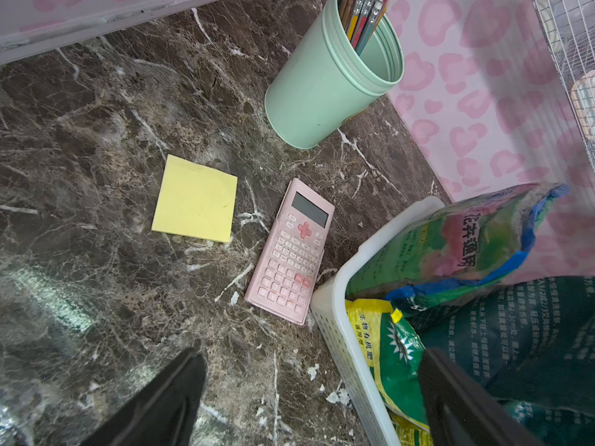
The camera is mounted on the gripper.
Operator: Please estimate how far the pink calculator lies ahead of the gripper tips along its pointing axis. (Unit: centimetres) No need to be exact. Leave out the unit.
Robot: 20
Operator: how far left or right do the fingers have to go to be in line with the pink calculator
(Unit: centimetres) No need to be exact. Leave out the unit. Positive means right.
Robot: -3
